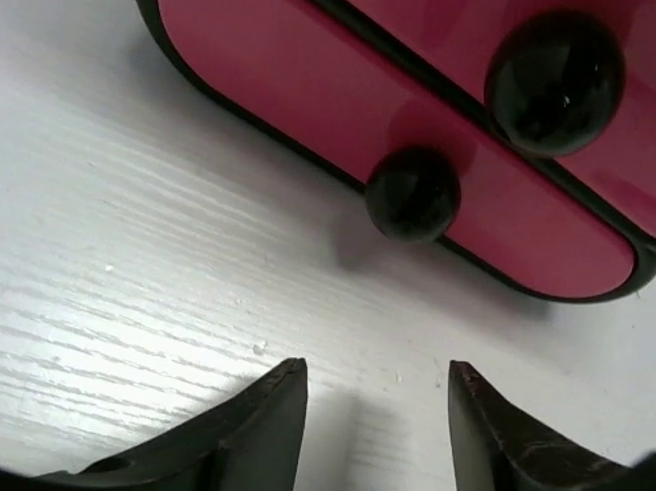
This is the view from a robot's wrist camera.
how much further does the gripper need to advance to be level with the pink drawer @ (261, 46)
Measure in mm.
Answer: 71 millimeters or so.
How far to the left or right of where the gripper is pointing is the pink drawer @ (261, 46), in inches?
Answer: 1.3 inches left, more or less.
